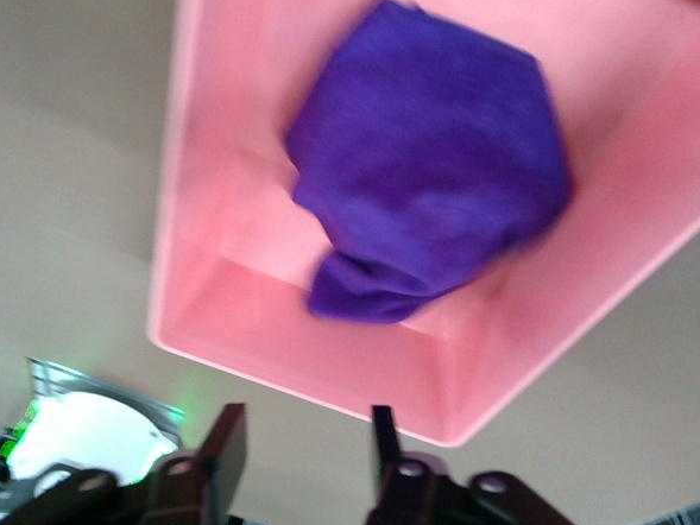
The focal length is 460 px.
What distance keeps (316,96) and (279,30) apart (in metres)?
0.044

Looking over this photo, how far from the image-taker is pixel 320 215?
0.325 m

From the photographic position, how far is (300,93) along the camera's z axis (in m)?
0.297

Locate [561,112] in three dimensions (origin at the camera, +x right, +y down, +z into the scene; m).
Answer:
(0.129, -0.091, 0.280)

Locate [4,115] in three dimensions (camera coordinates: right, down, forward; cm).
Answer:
(-26.0, -11.0, 33.8)

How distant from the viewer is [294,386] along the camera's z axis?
0.337m

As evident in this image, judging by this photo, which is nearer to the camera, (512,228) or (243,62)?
(243,62)

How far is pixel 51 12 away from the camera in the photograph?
286mm

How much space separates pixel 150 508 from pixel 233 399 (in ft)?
1.521

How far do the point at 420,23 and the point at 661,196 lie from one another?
15.4 centimetres

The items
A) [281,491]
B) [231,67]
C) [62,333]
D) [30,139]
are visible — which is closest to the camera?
[231,67]

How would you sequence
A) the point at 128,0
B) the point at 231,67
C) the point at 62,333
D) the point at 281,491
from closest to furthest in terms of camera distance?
the point at 231,67 < the point at 128,0 < the point at 62,333 < the point at 281,491

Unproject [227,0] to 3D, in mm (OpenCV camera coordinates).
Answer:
(-56, -120, 207)

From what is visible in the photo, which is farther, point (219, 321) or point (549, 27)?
point (219, 321)

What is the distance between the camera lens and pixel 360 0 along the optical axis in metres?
0.258

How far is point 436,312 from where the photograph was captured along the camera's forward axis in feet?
1.319

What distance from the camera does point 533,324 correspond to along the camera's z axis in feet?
0.968

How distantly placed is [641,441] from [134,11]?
1.894ft

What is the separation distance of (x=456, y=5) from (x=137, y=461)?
1.952ft

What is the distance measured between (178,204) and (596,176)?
0.252 m

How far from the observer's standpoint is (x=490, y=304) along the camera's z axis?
0.364 m

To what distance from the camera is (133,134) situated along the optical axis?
33.4cm

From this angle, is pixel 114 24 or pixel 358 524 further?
pixel 358 524
